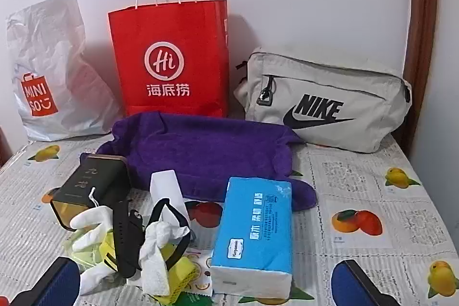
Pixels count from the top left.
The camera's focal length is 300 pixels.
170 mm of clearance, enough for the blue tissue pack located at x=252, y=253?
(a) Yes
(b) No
(a)
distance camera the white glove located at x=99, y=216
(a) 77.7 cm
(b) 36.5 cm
(b)
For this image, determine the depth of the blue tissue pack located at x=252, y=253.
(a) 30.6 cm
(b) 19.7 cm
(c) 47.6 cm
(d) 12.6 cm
(a)
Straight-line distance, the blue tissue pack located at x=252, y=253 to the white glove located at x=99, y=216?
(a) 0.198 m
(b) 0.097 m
(a)
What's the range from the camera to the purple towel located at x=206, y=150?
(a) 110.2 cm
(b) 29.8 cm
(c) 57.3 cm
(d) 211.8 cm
(c)
